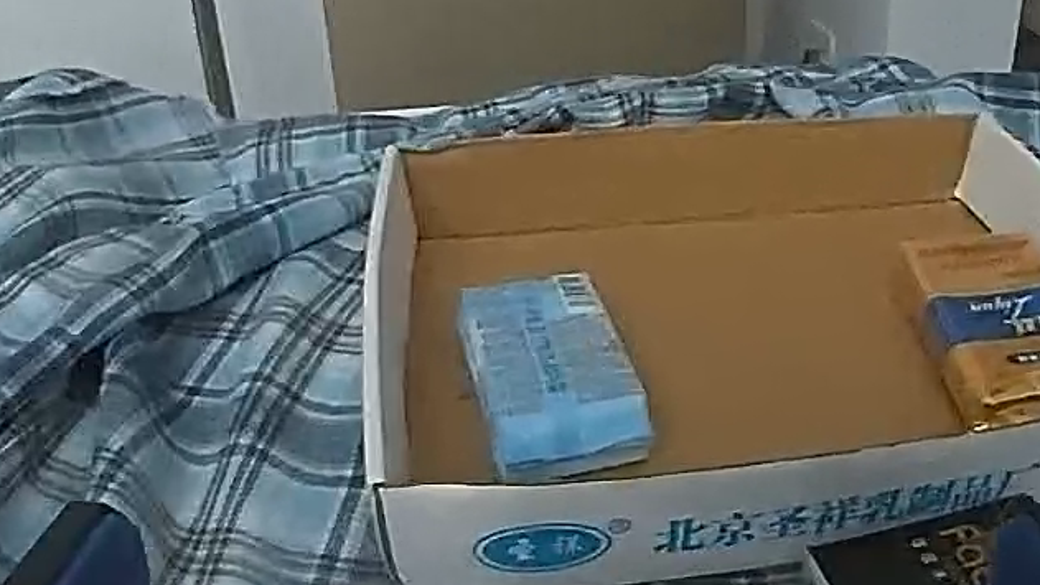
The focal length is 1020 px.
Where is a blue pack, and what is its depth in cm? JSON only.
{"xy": [557, 386], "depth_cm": 27.2}
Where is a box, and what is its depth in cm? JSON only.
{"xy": [740, 252], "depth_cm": 37.6}
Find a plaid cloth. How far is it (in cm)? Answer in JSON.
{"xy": [109, 297], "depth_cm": 31.1}
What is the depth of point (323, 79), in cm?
169.7
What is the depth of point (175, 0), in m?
1.58
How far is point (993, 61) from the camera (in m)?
1.46
